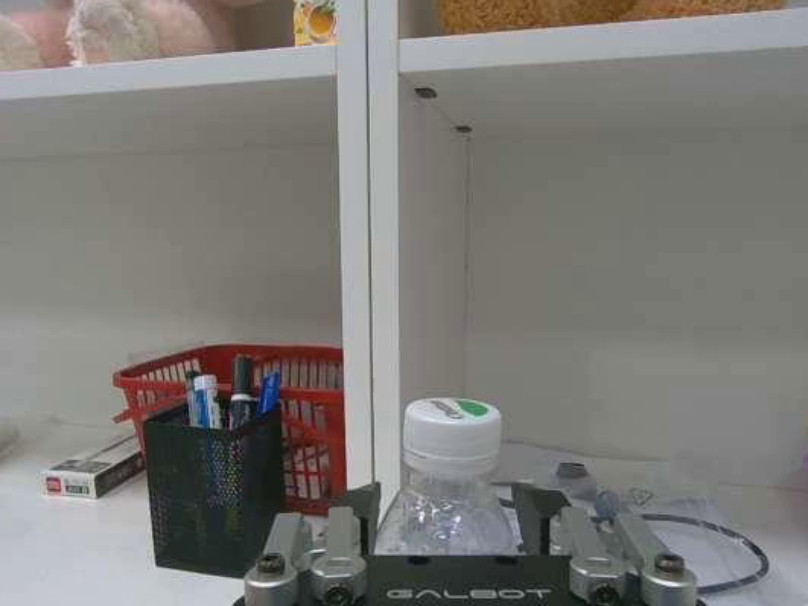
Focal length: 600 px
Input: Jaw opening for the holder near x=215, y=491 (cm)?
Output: 9.7
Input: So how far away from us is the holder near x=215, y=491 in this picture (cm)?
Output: 40.3
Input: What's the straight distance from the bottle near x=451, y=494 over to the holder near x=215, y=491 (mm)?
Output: 254
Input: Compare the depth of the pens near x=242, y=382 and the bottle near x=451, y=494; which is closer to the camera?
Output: bottle
